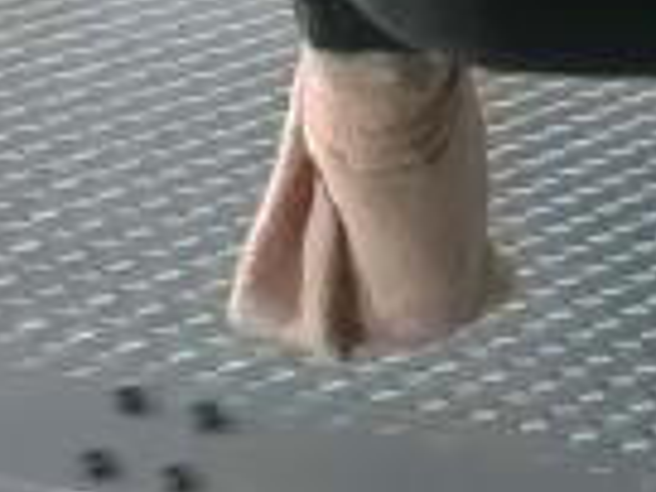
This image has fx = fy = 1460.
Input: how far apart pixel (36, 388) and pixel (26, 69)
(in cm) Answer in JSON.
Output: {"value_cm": 19.9}
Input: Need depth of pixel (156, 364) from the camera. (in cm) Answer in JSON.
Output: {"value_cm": 59.1}
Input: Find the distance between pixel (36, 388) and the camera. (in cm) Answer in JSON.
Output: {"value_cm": 58.3}
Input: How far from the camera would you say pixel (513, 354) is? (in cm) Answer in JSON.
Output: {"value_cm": 58.7}
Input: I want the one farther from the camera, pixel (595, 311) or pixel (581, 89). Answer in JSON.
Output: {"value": "pixel (581, 89)"}
